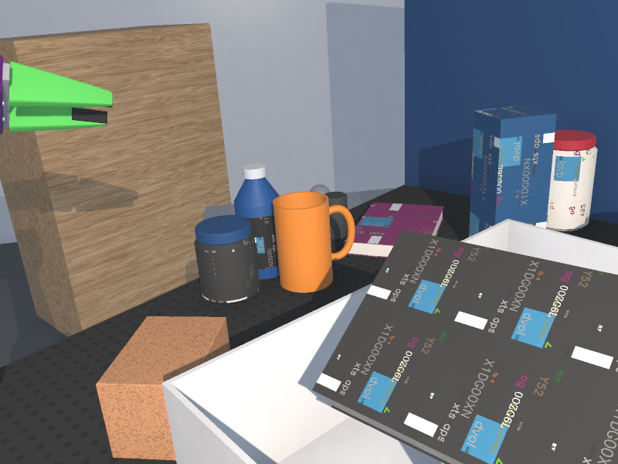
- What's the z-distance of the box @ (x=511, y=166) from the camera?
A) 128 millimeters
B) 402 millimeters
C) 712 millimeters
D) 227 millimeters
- C)
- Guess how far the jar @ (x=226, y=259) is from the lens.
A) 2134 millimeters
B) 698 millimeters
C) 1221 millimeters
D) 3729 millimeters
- B)
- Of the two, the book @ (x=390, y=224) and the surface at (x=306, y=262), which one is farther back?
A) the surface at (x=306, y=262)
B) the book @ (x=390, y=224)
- B)
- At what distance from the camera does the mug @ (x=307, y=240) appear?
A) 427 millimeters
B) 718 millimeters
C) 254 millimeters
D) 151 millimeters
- B)
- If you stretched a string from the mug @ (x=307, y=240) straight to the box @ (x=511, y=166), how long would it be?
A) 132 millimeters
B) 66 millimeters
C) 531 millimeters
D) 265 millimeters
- D)
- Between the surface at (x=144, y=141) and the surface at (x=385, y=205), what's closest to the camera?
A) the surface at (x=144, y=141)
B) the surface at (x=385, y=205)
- B)
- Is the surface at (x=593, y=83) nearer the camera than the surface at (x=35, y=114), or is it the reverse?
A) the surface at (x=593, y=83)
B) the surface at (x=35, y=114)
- B)
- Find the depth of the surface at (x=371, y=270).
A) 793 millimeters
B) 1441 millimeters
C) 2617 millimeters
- A)
